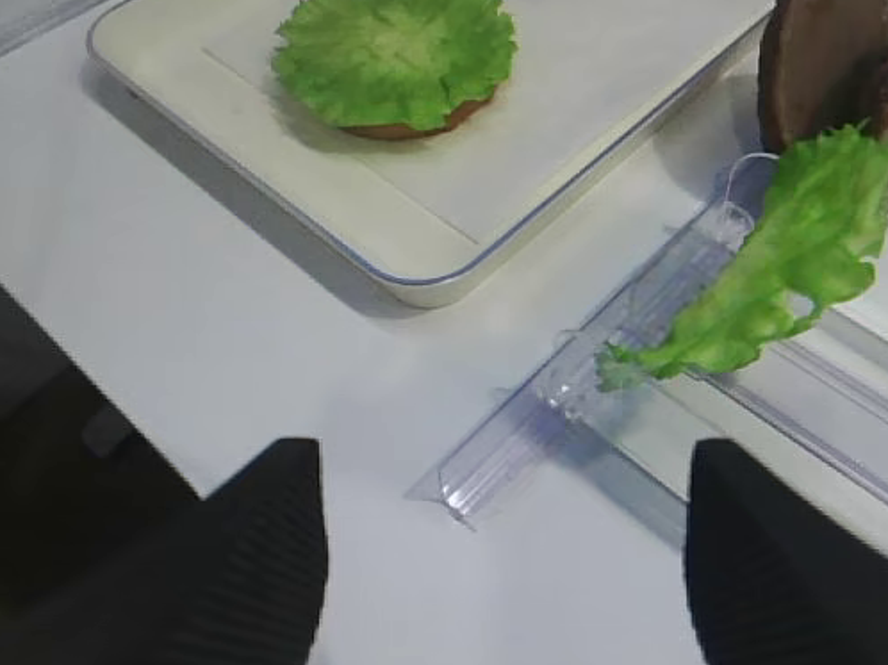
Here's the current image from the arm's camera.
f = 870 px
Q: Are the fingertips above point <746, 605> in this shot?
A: Yes.
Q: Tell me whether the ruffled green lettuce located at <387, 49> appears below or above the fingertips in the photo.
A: Above.
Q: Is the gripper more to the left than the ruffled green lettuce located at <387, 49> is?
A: no
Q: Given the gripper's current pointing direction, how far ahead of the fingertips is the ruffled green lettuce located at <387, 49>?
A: Approximately 329 millimeters.
